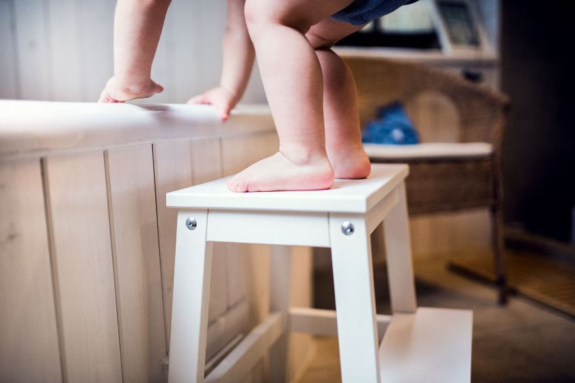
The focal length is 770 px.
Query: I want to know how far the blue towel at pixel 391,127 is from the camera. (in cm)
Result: 210 centimetres
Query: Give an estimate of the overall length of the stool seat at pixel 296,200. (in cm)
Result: 34 centimetres
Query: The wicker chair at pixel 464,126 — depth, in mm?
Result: 2187 millimetres
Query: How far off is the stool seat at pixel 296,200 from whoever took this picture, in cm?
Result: 107 centimetres
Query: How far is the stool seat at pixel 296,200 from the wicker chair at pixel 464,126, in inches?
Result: 49 inches
